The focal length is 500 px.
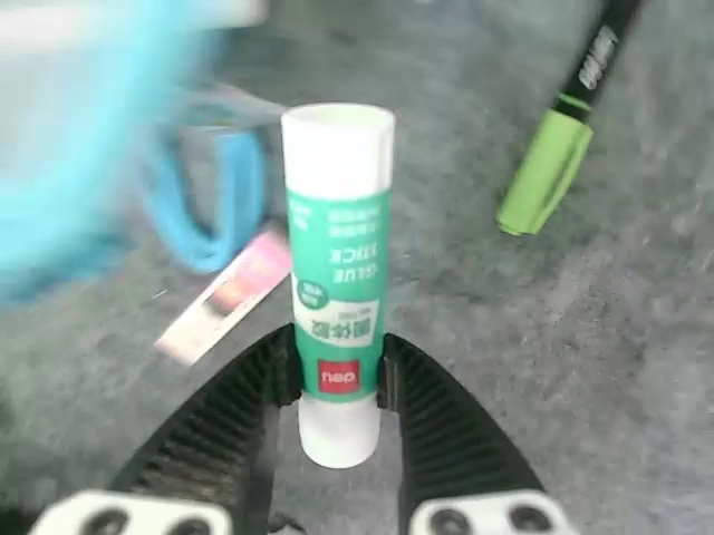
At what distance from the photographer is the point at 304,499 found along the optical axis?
22.3cm

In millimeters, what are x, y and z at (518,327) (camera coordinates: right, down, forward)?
(59, 23, 196)

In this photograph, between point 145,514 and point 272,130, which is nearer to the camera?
point 145,514

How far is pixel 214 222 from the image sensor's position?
0.178 metres

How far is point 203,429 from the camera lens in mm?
92

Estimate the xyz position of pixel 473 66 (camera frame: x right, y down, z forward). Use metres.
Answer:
(0.034, -0.064, 0.160)

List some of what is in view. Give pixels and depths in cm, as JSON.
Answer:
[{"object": "green marker", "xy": [555, 152], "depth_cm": 16.1}, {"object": "green-and-white glue stick", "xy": [338, 269], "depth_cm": 10.4}]

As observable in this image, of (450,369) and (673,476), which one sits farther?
(673,476)

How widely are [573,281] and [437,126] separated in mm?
78

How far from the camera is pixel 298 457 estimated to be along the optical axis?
0.217m

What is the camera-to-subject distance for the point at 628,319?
196 mm

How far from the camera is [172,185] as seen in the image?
172mm

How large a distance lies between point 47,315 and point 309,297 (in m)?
0.135

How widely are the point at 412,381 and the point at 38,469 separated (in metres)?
0.195

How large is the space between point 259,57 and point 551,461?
20.0 centimetres

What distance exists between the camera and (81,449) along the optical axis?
214 millimetres

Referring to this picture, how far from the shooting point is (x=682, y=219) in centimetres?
18.1
